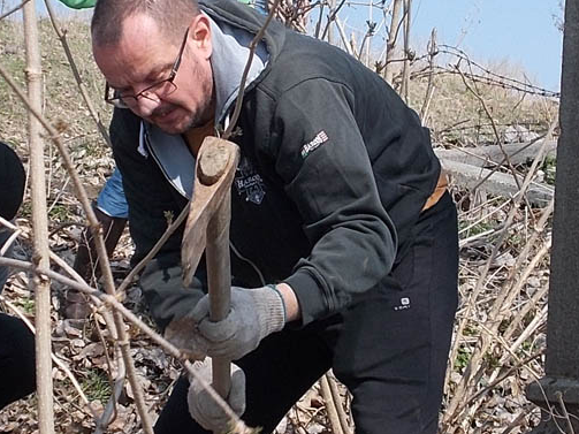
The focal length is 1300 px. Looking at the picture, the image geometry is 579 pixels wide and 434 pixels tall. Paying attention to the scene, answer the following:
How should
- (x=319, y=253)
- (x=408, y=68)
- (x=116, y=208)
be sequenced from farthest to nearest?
(x=116, y=208), (x=408, y=68), (x=319, y=253)

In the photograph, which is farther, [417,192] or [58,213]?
[58,213]

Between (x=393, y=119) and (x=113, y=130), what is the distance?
0.65m

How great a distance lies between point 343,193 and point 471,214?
290cm

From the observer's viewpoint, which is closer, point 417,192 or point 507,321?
point 417,192

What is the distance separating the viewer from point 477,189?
5.24 meters

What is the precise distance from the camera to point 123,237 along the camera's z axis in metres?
6.67

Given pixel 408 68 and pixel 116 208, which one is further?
pixel 116 208

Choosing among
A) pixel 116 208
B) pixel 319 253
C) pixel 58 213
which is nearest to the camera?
pixel 319 253

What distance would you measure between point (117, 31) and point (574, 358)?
1.29 m

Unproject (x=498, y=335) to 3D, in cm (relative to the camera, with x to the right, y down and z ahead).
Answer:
(71, 40, 441)

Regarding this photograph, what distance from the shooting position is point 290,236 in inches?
118

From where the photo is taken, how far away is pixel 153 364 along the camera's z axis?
522 cm

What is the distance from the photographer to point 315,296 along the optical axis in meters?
2.55

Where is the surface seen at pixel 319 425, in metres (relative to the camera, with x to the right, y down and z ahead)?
(0.10, 0.69, 4.33)

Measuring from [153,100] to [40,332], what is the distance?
2.23 feet

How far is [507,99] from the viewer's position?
429 inches

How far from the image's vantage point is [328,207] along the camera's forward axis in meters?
2.66

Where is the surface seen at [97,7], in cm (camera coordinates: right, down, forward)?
(-40, -43, 266)

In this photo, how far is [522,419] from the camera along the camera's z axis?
395cm

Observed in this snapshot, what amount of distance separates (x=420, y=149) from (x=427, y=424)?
63cm

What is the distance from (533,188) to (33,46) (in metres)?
4.00

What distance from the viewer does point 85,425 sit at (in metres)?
4.79
